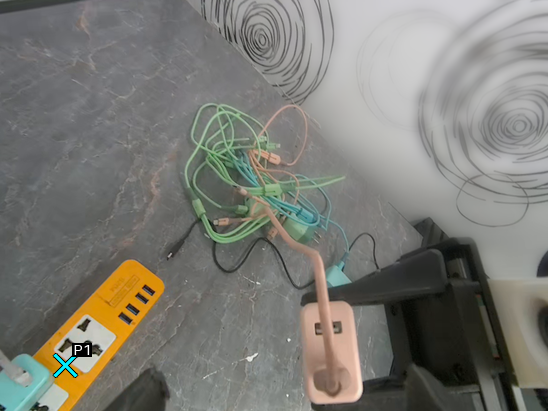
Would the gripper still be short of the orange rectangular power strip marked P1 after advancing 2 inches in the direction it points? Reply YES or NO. YES
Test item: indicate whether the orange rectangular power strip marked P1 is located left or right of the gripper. Confirmed: left.
